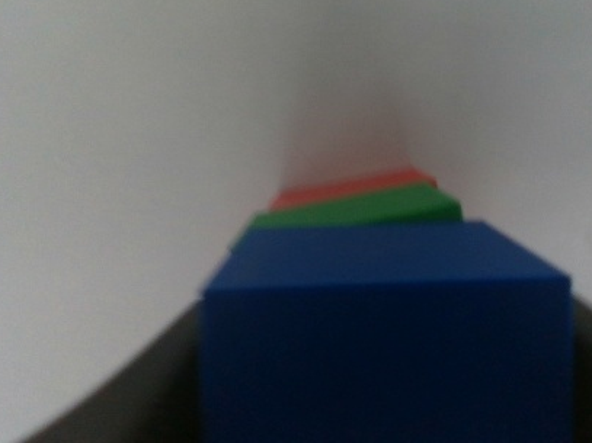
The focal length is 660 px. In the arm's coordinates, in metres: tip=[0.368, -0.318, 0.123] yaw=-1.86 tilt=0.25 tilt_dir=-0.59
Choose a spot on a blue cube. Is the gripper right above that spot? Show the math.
Blue cube: pixel (386, 328)
Going straight down, the gripper lands at: (373, 353)
Offset right in the picture ≈ -0.001 m
Offset up in the picture ≈ 0.012 m
Picture right, in the arm's axes = (cos(yaw), sin(yaw)) = (cos(-1.86), sin(-1.86)) = (-0.285, -0.958)
Picture up, in the arm's axes = (-sin(yaw), cos(yaw)) = (0.958, -0.285)
Move = offset right · picture right + offset up · picture up = -0.001 · (-0.285, -0.958) + 0.012 · (0.958, -0.285) = (0.012, -0.002) m
New position = tip + move = (0.368, -0.318) + (0.012, -0.002) = (0.380, -0.320) m
Distance to move = √(0.012² + (-0.002)²) = 0.012 m
Lined up (within 0.02 m)? 0.012 < 0.02, so yes
